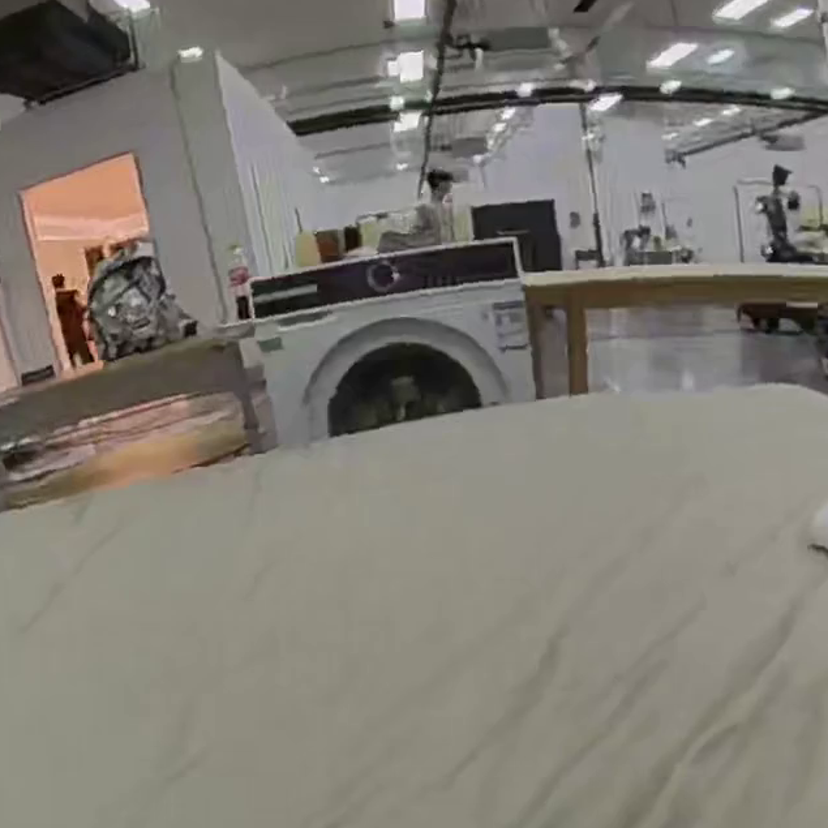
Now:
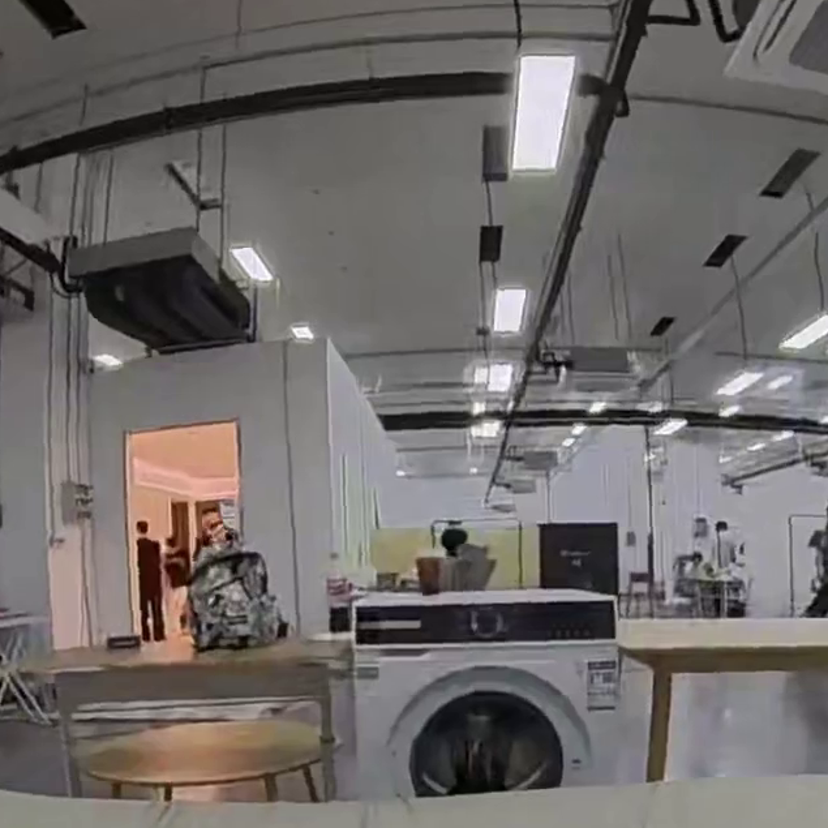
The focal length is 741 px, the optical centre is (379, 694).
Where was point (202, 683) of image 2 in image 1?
[117, 392]
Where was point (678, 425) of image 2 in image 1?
[613, 101]
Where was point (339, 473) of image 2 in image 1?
[250, 184]
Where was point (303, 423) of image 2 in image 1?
[203, 139]
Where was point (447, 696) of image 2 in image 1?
[356, 355]
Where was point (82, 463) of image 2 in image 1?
out of view
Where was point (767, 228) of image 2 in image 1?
out of view
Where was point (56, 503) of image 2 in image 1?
out of view
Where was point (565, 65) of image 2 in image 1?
out of view
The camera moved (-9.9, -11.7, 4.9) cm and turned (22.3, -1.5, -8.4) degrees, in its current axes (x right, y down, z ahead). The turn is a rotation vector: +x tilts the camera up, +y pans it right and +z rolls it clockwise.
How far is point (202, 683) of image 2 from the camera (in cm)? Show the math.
Same point in image 1: (117, 392)
Lens distortion: too large to triangulate
Depth ≈ 181.2 cm
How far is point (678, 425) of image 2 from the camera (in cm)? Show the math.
Same point in image 1: (613, 101)
Lens distortion: too large to triangulate
Depth ≈ 754.1 cm
